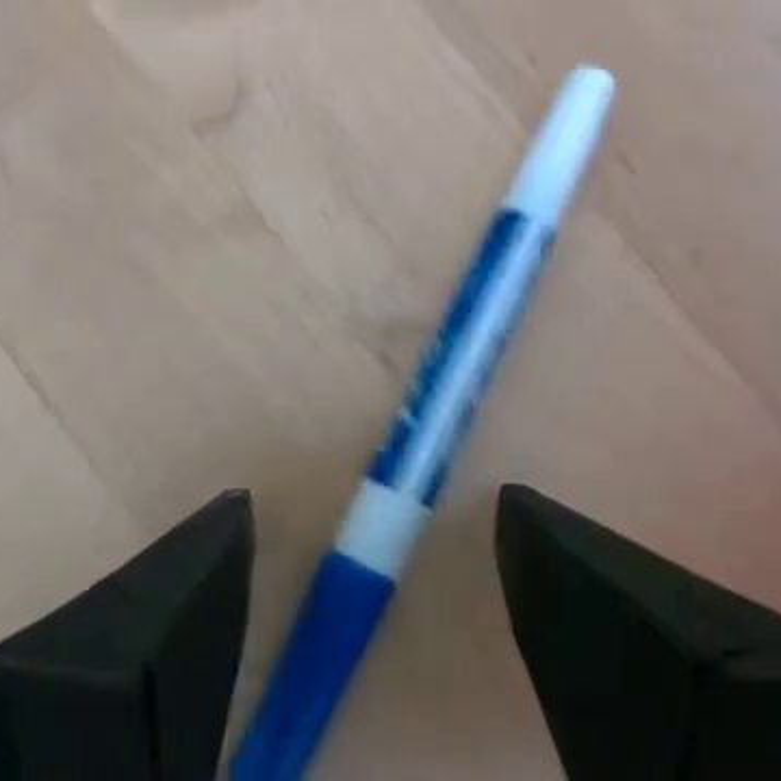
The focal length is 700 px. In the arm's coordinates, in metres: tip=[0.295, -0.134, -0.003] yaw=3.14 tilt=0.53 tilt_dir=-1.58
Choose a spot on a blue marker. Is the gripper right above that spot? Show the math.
Blue marker: at (439, 424)
Going straight down, the gripper lands at: (367, 513)
Error right in the image: about 0.012 m
Error up in the image: about 0.014 m
Image right, in the arm's axes = (cos(yaw), sin(yaw)) = (cos(3.14), sin(3.14)) = (-1.000, 0.002)
Image up, in the arm's axes = (-sin(yaw), cos(yaw)) = (-0.002, -1.000)
Move = error right * image right + error up * image up = 0.012 * (-1.000, 0.002) + 0.014 * (-0.002, -1.000) = (-0.012, -0.014) m
Goal = tip + move = (0.295, -0.134) + (-0.012, -0.014) = (0.283, -0.148) m
Distance to move = sqrt((-0.012)^2 + (-0.014)^2) = 0.018 m
Lined up (within 0.02 m)? 0.018 < 0.02, so yes
